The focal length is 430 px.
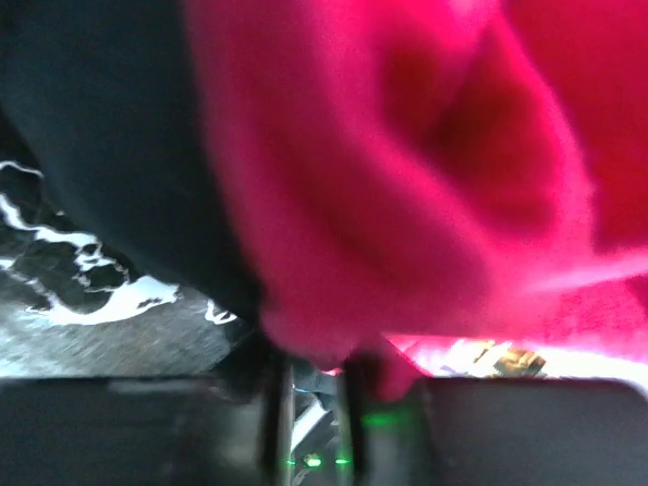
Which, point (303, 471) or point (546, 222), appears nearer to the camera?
point (546, 222)

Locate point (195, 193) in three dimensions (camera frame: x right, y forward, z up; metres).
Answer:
(-0.021, 0.071, 0.008)

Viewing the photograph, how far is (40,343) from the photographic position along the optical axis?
0.298 ft

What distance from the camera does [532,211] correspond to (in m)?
0.069

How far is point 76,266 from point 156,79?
4.6 centimetres

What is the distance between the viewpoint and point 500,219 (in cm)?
7.0

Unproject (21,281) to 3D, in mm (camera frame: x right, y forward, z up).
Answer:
(-57, 78, -7)

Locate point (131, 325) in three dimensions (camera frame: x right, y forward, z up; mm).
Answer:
(-50, 109, -21)

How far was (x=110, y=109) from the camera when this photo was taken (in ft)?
0.203

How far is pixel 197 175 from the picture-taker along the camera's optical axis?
2.72 inches

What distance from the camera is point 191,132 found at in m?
0.065

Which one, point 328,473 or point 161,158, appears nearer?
point 161,158

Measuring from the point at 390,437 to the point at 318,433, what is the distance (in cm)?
33.6

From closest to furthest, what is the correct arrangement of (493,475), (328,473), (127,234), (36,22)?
(493,475), (36,22), (127,234), (328,473)

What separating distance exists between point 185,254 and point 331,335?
32mm

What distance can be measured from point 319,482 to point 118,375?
0.278m

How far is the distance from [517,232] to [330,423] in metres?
0.328

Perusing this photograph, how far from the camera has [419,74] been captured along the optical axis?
0.063 metres

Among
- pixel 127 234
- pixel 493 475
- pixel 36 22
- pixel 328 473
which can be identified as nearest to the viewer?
pixel 493 475

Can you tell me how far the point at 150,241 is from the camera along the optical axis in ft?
0.250

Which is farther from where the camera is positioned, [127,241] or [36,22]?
[127,241]

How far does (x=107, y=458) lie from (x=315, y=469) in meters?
0.358

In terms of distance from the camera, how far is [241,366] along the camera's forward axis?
84 millimetres
